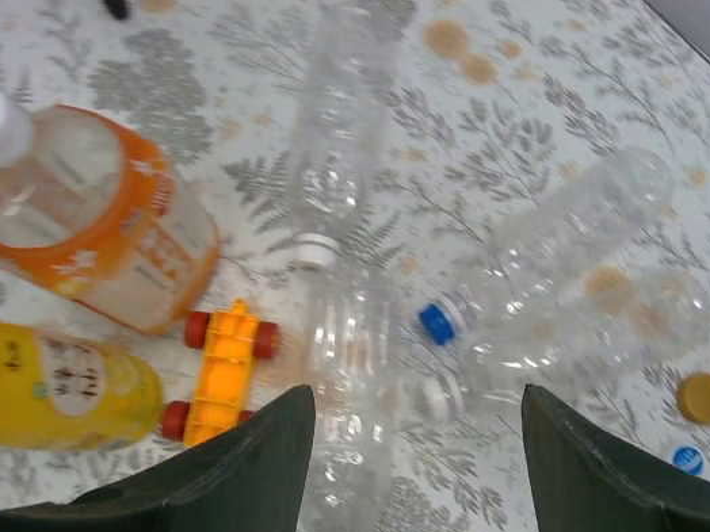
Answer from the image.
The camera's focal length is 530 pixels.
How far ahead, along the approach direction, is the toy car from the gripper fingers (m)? Close to 0.155 m.
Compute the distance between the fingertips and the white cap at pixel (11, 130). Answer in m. Close to 0.202 m.
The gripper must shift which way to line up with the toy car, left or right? Left!
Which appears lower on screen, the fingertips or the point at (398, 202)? In the photo, the fingertips appear lower than the point at (398, 202).
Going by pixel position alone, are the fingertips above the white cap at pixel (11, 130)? No.
